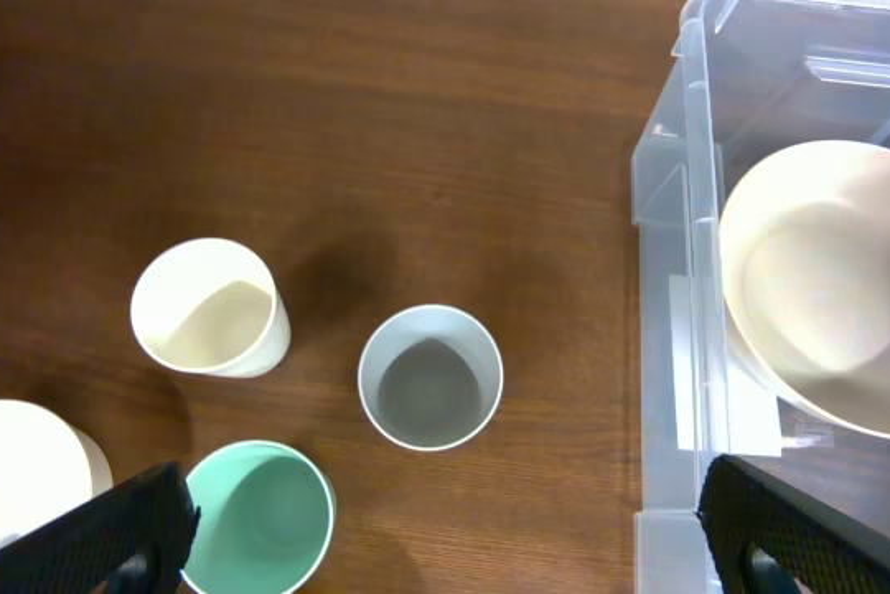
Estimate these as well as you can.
To reach the green cup, the hand has to go left.
To line up on the green cup, the camera view shows the gripper should go down.
Measured along the approach axis, the fingertips are short of the green cup by 6.9 inches.
